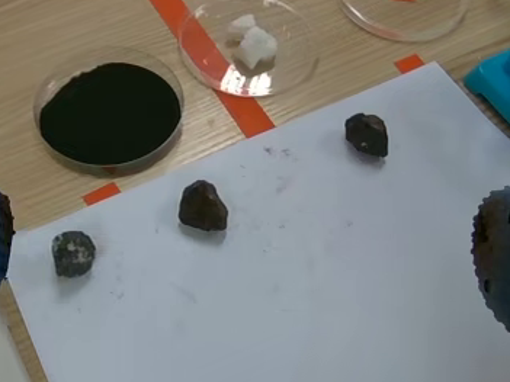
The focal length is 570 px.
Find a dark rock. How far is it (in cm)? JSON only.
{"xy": [201, 211], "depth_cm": 30.0}
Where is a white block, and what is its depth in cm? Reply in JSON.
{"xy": [256, 48], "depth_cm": 35.9}
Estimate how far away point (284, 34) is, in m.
0.384
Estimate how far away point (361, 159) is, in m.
0.337
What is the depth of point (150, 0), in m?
0.396
